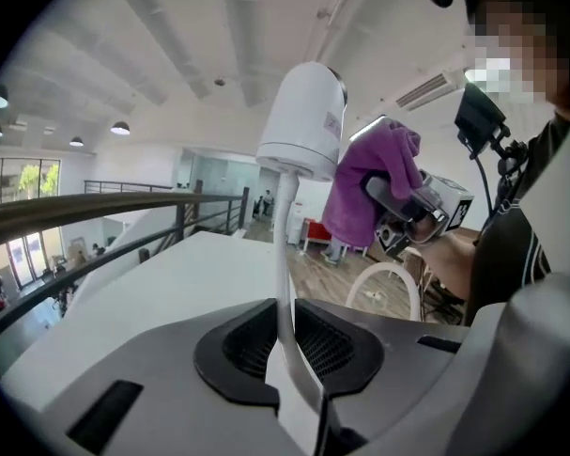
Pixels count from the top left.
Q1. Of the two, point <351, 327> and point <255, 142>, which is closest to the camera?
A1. point <351, 327>

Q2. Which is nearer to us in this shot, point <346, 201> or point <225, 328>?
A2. point <225, 328>

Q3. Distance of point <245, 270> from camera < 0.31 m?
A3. no

